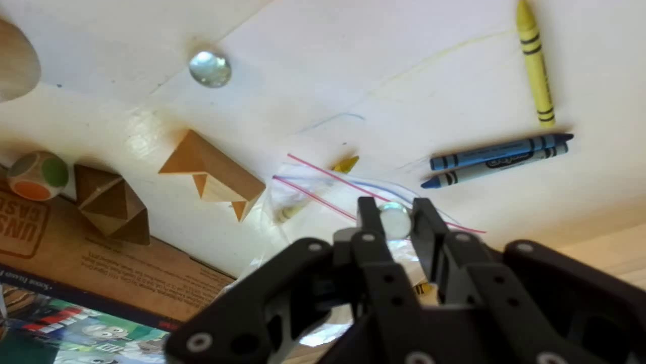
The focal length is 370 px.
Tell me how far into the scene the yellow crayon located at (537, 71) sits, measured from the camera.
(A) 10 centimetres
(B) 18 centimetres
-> B
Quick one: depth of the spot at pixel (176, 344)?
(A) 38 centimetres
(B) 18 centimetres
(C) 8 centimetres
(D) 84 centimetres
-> C
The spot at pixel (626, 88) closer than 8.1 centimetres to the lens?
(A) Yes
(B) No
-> B
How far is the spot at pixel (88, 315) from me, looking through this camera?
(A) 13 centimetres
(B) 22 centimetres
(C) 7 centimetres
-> B
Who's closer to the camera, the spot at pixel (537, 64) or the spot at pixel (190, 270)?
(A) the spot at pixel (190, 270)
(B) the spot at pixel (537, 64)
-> B
